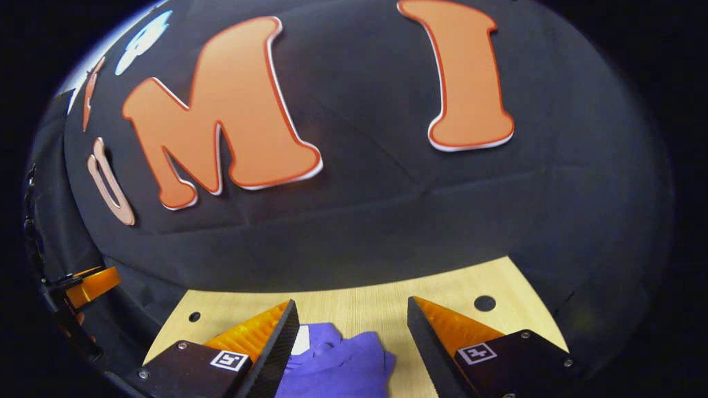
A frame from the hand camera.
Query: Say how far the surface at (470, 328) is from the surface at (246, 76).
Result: roughly 0.360 m
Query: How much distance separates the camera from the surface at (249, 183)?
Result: roughly 0.320 m
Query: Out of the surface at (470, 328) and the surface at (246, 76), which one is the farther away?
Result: the surface at (246, 76)
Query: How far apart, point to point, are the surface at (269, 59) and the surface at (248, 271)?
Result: roughly 0.515 m
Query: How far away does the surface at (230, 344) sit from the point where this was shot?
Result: roughly 0.070 m
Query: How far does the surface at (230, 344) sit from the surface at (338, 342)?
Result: roughly 0.401 m
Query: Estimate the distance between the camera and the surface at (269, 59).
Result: roughly 0.216 m
